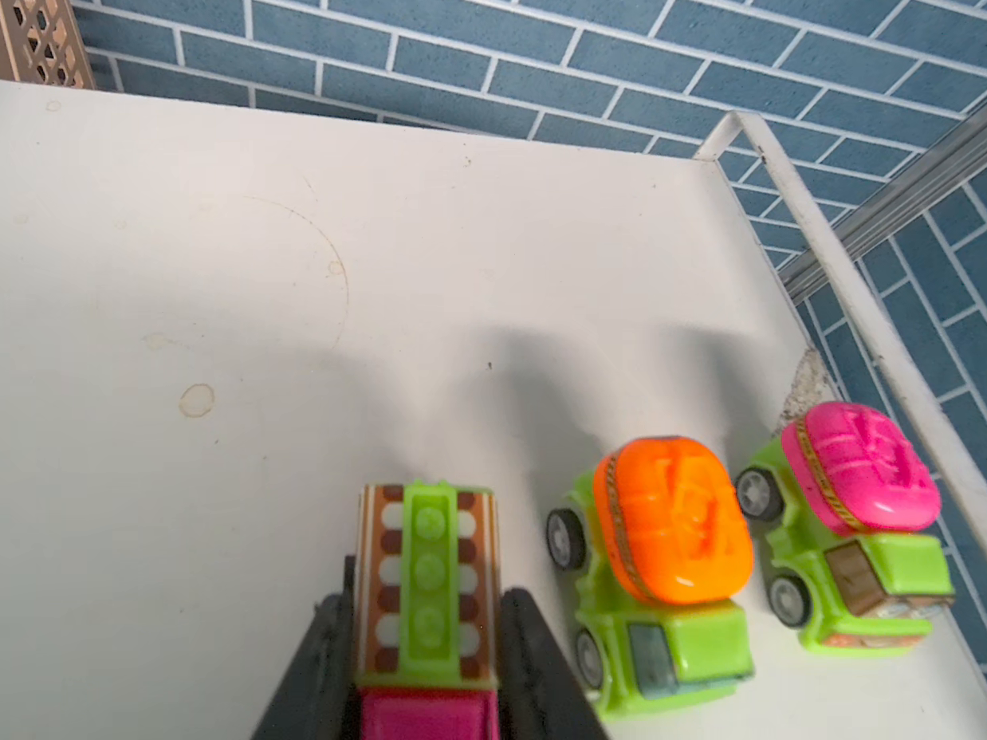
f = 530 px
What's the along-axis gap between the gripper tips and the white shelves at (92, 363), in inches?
1.9 in
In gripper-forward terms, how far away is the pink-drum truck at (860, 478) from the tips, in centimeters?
3.0 cm
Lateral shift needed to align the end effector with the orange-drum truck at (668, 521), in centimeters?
4.6 cm right
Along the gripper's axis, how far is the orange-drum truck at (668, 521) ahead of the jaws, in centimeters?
1.1 cm
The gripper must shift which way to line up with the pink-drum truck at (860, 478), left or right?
Right
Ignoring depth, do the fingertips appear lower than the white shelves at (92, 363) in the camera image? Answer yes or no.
Yes
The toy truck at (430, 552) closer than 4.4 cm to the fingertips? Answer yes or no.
Yes
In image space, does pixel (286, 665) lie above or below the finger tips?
Below
